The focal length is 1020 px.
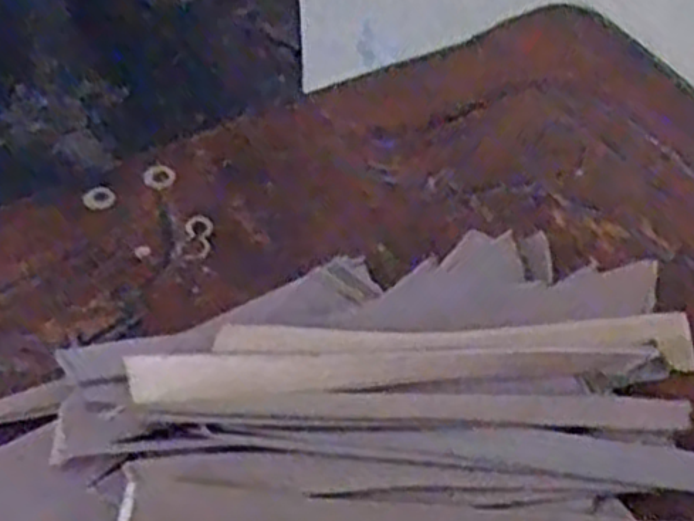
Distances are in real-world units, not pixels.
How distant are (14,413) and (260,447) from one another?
9.8 cm

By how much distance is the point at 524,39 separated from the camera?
55.1 cm

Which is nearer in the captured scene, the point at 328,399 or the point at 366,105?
the point at 328,399

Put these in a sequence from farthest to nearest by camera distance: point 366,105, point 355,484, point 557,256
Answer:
point 366,105 → point 557,256 → point 355,484

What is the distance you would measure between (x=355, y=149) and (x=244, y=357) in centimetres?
15.1

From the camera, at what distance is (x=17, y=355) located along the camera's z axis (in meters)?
0.401

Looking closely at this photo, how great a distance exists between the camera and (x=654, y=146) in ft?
1.607

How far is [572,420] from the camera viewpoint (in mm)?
359

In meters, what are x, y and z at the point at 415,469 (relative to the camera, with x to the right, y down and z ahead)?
(0.023, 0.071, 0.346)

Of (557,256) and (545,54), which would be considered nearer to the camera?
(557,256)

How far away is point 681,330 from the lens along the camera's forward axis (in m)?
0.396

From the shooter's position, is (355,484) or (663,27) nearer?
(355,484)

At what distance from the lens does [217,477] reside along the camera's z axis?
1.088 feet

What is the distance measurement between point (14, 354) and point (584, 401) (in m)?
0.217

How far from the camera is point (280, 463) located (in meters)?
0.339

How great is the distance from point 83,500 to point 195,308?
0.101 m

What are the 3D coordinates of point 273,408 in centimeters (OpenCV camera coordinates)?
(-2.5, 5.1, 35.0)

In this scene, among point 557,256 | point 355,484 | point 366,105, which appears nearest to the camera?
point 355,484

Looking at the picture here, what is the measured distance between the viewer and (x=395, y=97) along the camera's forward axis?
1.674 feet

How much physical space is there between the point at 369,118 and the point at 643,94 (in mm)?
142

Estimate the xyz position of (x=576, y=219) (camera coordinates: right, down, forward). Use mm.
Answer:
(104, -19, 456)

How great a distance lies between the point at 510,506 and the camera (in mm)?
346

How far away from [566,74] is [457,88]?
5.9 cm
